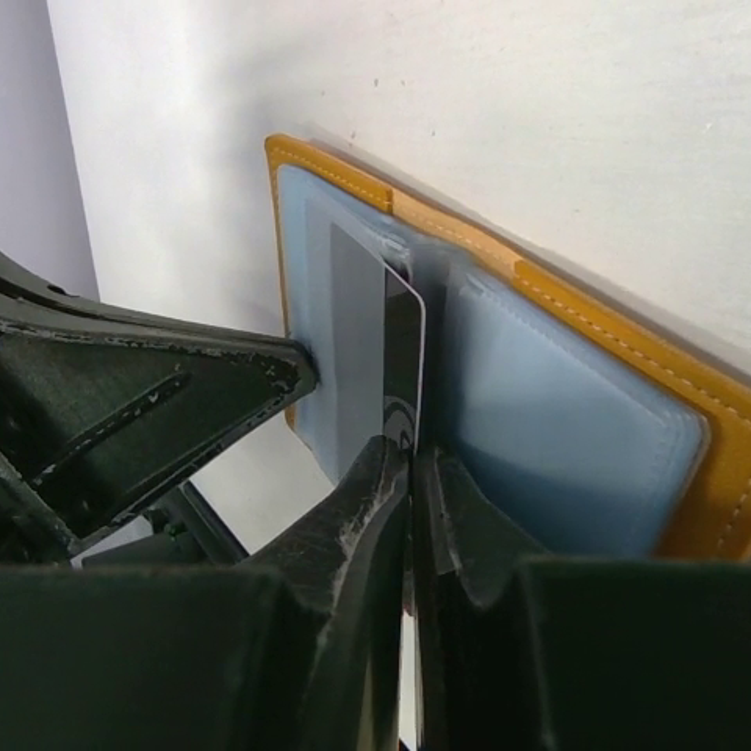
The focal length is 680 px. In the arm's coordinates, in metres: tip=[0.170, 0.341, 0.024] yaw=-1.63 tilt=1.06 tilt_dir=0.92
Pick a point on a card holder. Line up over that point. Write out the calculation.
Card holder: pixel (629, 452)
Spot straight below the gripper: (412, 455)
Gap right in the image ≈ 0.052 m
Gap up in the image ≈ 0.021 m
Image right, in the arm's axes = (cos(yaw), sin(yaw)) = (cos(-1.63), sin(-1.63)) = (-0.059, -0.998)
Image up, in the arm's axes = (-sin(yaw), cos(yaw)) = (0.998, -0.059)
Move = gap right × image right + gap up × image up = 0.052 × (-0.059, -0.998) + 0.021 × (0.998, -0.059) = (0.018, -0.053) m
Goal = tip + move = (0.170, 0.341) + (0.018, -0.053) = (0.188, 0.288) m
Distance to move = √(0.018² + (-0.053)²) = 0.056 m
Lined up already (within 0.02 m)? 0.056 ≥ 0.02, so no
